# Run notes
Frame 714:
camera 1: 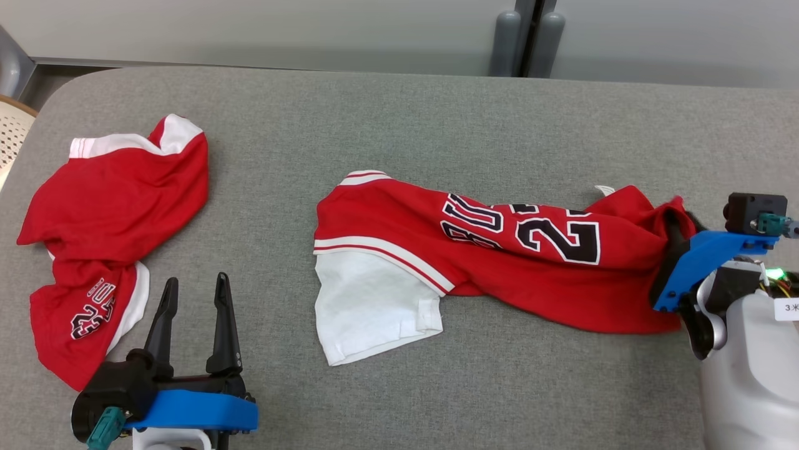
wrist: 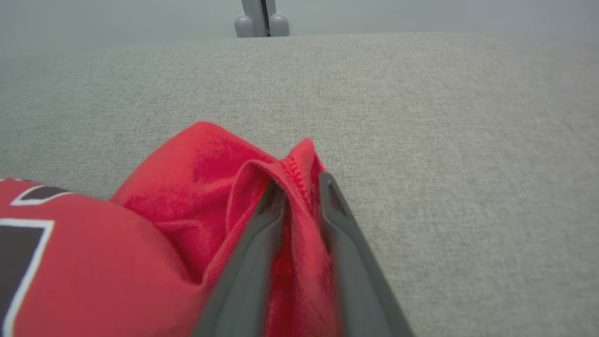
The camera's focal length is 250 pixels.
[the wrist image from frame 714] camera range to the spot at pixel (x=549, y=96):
7.0 inches
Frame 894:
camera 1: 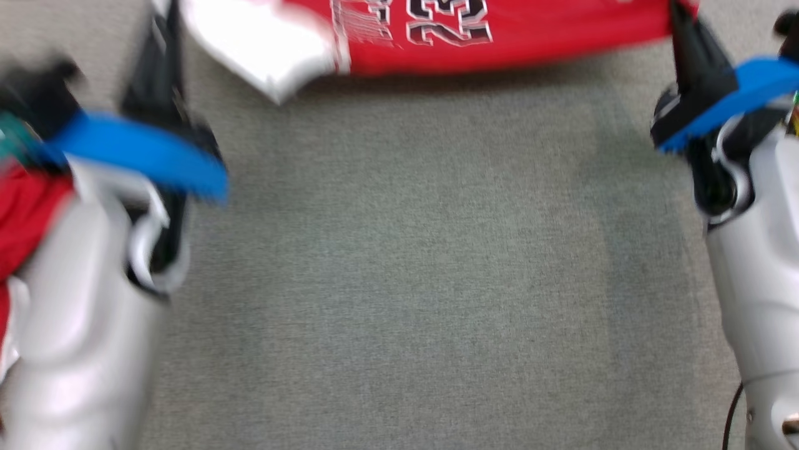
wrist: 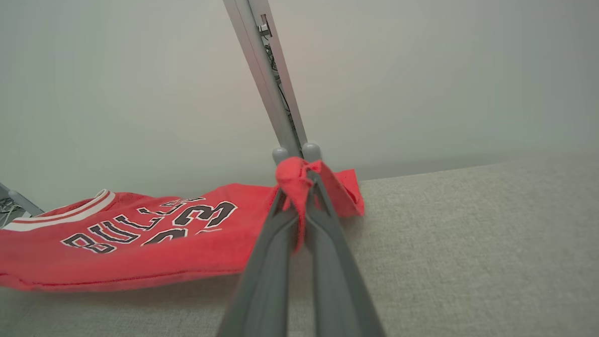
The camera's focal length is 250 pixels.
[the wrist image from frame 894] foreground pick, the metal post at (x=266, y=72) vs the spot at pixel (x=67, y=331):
the spot at pixel (x=67, y=331)
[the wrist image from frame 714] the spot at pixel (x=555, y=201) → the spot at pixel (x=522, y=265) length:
1.9 inches
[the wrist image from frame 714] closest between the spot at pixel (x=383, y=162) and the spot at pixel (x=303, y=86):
the spot at pixel (x=383, y=162)
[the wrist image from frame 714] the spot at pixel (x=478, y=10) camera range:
17.4 inches
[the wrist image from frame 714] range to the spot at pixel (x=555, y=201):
5.3 inches
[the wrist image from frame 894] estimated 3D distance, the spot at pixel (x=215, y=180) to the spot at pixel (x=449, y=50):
22.9 inches
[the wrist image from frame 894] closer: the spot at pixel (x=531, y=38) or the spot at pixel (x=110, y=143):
the spot at pixel (x=531, y=38)
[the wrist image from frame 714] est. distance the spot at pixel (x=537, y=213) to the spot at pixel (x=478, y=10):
19.5 inches
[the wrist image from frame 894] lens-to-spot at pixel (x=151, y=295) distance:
8.6 inches
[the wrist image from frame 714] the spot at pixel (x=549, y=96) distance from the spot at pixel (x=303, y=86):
7.5 inches
